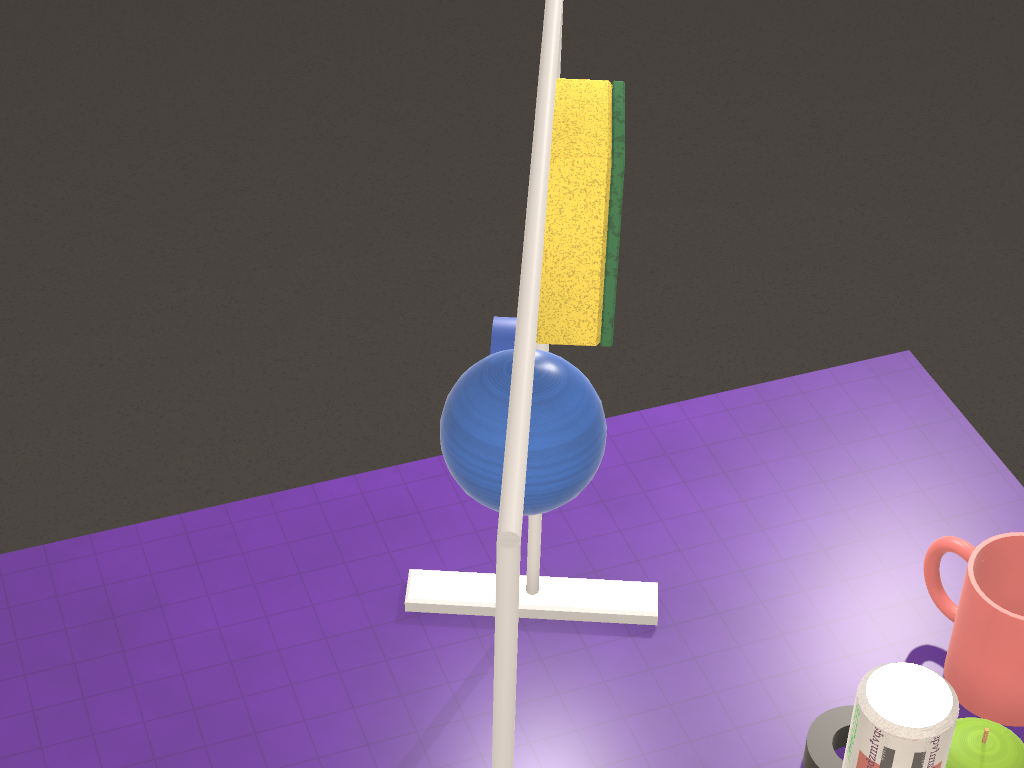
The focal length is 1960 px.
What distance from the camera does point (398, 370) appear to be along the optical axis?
261.1 centimetres

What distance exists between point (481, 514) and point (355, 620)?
0.127 m

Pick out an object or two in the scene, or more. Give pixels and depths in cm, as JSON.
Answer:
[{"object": "sponge", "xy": [583, 214], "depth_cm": 89.9}, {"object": "ball", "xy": [552, 431], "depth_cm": 75.3}]

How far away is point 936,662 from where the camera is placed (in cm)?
122.3

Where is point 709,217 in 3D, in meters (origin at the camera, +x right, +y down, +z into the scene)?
(0.292, -0.246, 2.905)

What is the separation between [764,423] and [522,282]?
0.657 meters

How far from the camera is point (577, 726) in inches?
46.31

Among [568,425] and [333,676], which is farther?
[333,676]

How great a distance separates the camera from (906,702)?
1.019m

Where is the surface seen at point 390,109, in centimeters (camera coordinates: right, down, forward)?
(-19.3, -43.7, 312.2)

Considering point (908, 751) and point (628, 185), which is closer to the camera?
point (908, 751)

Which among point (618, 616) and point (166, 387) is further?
point (166, 387)

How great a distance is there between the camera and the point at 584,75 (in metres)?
3.216

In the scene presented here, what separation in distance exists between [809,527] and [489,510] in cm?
21.5

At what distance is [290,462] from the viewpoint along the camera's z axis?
246.4cm

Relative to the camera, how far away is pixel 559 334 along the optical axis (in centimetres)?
94.4

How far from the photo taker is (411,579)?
125.3 centimetres

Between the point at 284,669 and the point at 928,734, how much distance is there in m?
0.406
